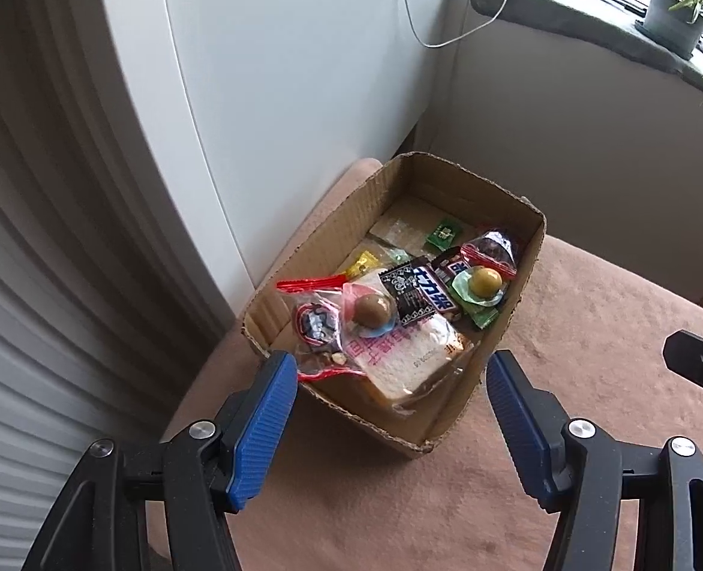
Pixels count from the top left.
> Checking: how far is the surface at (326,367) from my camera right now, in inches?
9.8 inches or so.
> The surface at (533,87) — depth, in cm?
Maybe 59.4 centimeters.
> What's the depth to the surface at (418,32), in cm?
About 47.6 centimeters from the camera.
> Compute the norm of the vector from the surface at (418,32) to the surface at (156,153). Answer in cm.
About 49.1 centimeters, straight-line.
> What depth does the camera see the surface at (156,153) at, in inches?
Estimated at 6.9 inches.
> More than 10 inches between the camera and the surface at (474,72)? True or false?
True.
